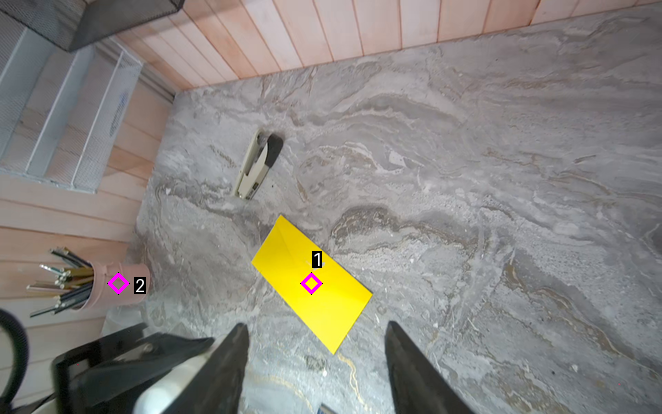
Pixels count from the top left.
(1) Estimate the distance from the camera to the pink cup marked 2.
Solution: 512 mm
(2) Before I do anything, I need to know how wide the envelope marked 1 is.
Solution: 110 mm
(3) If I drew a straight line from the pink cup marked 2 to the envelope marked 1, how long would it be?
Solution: 442 mm
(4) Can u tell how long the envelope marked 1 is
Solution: 219 mm
